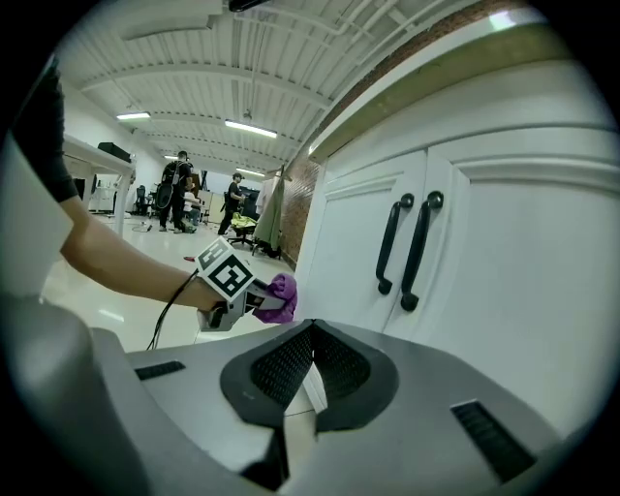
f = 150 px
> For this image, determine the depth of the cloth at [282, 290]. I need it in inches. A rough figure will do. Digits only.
12
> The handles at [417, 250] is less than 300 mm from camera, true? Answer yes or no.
Yes
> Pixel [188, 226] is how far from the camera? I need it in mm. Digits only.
2575
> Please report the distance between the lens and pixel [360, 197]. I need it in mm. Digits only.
242
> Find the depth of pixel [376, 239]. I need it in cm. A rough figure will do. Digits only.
20
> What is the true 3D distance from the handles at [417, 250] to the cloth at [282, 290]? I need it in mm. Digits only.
264
